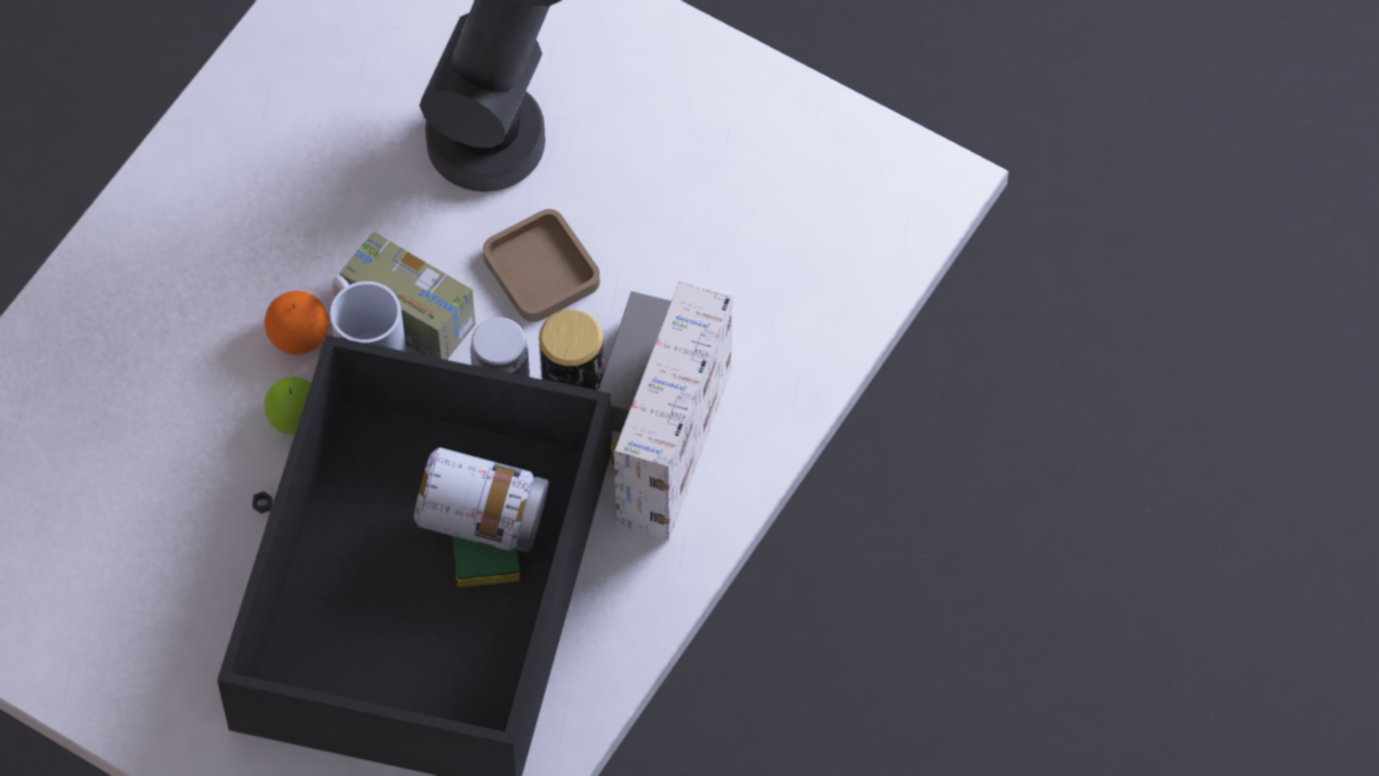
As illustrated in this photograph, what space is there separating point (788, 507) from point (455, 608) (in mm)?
1141

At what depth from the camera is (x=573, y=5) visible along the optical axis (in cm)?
474.0

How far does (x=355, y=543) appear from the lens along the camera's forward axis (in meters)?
4.417

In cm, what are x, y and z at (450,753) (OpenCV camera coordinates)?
(-23.6, 36.1, 423.7)

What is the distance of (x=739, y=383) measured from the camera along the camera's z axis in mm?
4510

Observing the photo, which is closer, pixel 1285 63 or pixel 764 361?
pixel 764 361

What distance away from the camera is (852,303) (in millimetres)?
4556

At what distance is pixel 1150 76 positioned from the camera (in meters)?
5.772

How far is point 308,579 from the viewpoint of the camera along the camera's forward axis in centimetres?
439.7

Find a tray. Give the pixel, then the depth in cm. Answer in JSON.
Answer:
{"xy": [541, 265], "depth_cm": 457.6}

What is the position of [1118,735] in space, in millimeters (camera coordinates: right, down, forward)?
(530, 429, 5306)

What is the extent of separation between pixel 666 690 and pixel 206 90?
1.078 metres

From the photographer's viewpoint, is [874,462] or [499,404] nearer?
[499,404]

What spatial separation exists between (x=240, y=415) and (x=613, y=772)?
982mm

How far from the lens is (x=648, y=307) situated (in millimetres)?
4490

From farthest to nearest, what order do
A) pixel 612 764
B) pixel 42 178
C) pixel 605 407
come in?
pixel 42 178 > pixel 612 764 > pixel 605 407

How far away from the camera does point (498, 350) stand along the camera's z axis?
440.8 cm

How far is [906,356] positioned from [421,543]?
50.86 inches

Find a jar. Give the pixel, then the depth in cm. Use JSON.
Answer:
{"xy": [480, 500], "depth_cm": 432.1}
